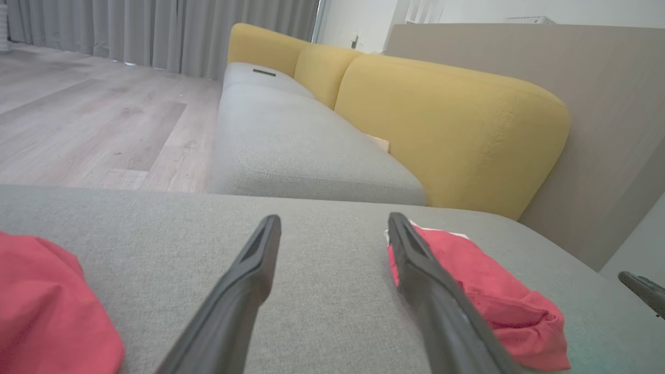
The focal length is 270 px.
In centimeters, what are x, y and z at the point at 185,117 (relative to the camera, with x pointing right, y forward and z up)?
(-96.5, 179.9, 45.6)

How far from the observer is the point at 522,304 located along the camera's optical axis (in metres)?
0.224

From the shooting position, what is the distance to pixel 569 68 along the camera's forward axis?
0.805 metres

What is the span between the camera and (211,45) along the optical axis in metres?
3.161

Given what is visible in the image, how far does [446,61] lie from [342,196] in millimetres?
1019

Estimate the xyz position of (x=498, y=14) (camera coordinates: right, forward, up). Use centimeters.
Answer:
(82.6, 135.8, 85.8)

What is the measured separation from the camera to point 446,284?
70 millimetres

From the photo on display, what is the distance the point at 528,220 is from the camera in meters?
0.860

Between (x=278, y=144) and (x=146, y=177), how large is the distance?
68.3 centimetres

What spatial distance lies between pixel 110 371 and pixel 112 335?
2.3 cm

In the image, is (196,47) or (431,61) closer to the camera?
(431,61)

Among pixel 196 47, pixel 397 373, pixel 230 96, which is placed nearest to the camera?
pixel 397 373

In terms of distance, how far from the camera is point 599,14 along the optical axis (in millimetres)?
942

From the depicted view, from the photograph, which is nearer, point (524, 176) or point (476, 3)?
point (524, 176)

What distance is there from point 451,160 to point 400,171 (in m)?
0.146

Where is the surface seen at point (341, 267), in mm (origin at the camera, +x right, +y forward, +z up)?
(10, 299, -89)

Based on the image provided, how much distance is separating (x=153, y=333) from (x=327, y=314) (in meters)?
0.134

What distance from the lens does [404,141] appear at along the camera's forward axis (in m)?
0.995

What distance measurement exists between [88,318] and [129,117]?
1777 mm

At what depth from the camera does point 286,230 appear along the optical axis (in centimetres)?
34.2

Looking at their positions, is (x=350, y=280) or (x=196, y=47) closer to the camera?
(x=350, y=280)

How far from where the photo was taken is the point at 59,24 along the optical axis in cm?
262.0

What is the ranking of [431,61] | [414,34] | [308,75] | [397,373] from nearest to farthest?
[397,373] < [431,61] < [414,34] < [308,75]
